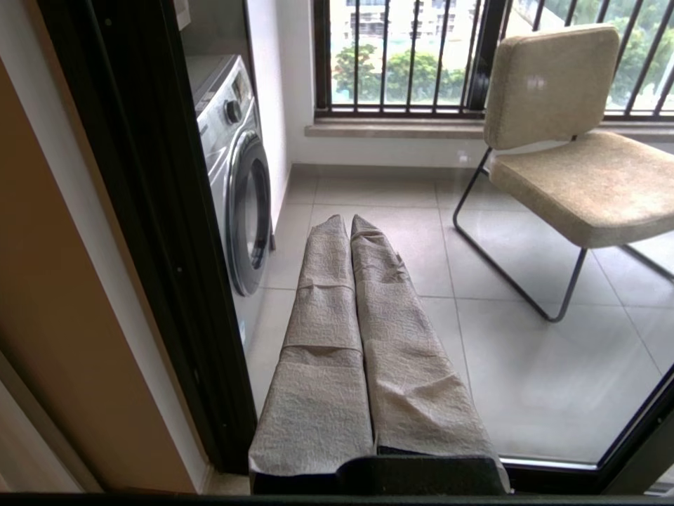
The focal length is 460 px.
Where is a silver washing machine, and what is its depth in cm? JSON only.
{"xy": [219, 78], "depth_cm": 115.3}
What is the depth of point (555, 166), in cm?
158.7
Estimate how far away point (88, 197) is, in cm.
59.4
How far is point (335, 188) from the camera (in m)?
2.172
